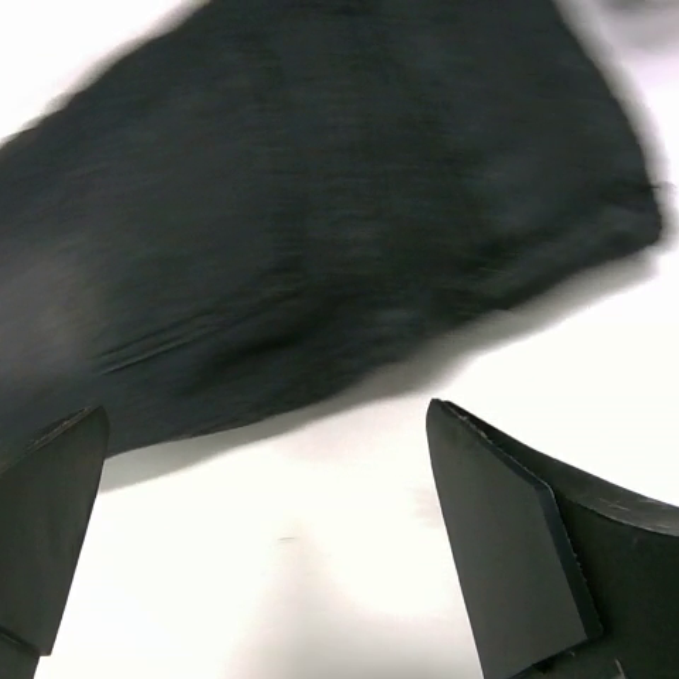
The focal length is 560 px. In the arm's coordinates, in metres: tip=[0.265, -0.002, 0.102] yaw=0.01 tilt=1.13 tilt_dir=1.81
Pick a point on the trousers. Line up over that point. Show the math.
Trousers: pixel (293, 190)
Spot straight below the gripper: (360, 429)
Offset right in the image: about -0.012 m
Offset up in the image: about 0.089 m
Image right, in the arm's axes = (cos(yaw), sin(yaw)) = (cos(0.01), sin(0.01)) = (1.000, 0.010)
Image up, in the arm's axes = (-sin(yaw), cos(yaw)) = (-0.010, 1.000)
Move = offset right * image right + offset up * image up = -0.012 * (1.000, 0.010) + 0.089 * (-0.010, 1.000) = (-0.013, 0.089) m
New position = tip + move = (0.265, -0.002) + (-0.013, 0.089) = (0.252, 0.087) m
Distance to move = sqrt((-0.013)^2 + 0.089^2) = 0.090 m
Lined up before moving (within 0.02 m)? 0.090 >= 0.02, so no
